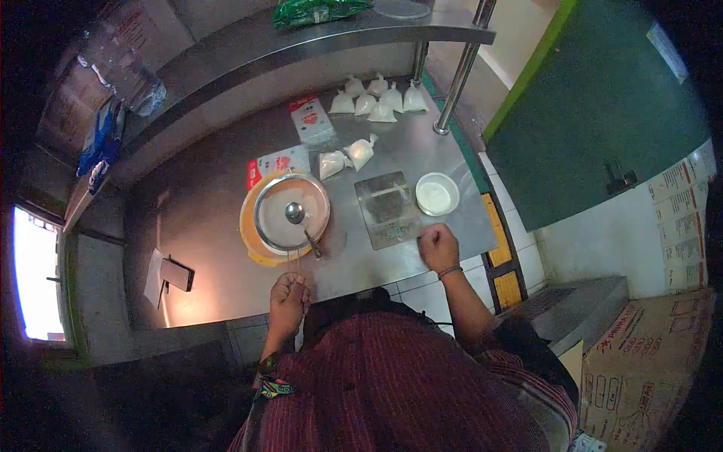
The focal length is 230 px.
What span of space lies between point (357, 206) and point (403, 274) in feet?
0.686

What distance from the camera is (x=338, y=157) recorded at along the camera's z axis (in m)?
0.598

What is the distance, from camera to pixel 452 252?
19.90 inches

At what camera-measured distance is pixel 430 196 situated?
22.17 inches

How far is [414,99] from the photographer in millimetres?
656

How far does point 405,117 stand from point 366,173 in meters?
0.245

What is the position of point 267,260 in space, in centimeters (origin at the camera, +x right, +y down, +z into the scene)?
(-23.5, 6.5, 49.4)

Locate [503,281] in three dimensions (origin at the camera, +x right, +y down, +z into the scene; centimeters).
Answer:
(84.7, 31.1, 126.8)

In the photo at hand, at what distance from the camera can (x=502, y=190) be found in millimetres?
1369

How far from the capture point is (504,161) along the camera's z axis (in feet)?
4.318

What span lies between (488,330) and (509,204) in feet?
4.046

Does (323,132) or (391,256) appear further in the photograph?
(323,132)

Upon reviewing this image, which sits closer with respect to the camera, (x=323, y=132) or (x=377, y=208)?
(x=377, y=208)

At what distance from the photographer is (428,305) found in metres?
1.281

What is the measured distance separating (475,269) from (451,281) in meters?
1.029

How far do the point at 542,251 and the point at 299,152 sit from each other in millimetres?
1517

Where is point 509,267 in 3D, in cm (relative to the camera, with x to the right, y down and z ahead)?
(89.9, 22.5, 128.0)

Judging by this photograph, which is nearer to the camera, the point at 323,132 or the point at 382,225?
the point at 382,225

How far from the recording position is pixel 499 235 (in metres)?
1.343

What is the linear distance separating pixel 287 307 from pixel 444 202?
1.428ft

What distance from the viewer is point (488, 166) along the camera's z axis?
56.13 inches
